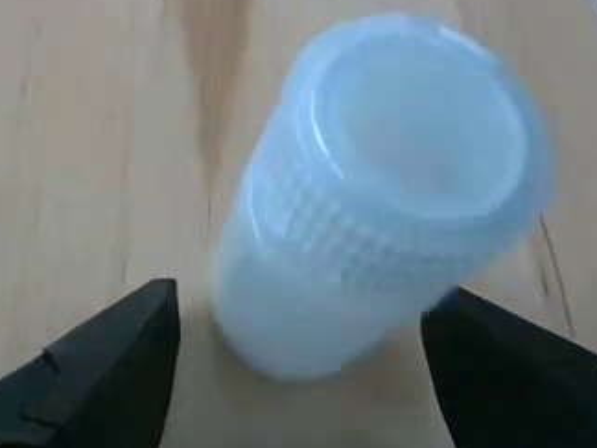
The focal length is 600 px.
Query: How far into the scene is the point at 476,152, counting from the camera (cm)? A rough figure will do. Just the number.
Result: 6
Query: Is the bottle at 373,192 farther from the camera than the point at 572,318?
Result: No
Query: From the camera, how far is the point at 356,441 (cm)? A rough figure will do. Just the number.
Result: 11
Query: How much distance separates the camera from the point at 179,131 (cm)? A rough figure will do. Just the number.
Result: 13
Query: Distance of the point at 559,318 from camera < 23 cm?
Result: Yes
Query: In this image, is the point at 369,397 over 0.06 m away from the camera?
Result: Yes
